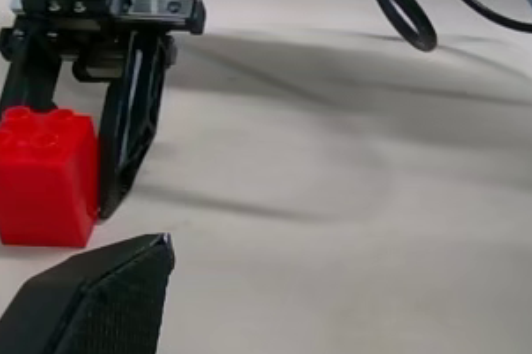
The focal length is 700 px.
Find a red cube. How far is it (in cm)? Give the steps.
Pixel: (39, 161)
Opposite edges: (36, 113), (36, 245)
Size in pixels = 245 - 113 = 132 px
Physical size ≈ 4.6 cm
Depth = focal length × physical size / size in pixels = 700 × 4.6 / 132 = 24.4 cm
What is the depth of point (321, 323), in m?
0.23
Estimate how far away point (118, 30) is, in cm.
27.7
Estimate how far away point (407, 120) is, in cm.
34.3
